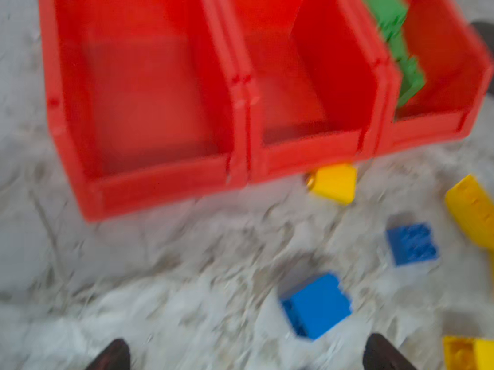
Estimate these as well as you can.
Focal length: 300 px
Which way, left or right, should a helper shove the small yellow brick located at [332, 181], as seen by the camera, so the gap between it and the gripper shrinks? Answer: left
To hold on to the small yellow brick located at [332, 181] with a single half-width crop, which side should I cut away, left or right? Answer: left
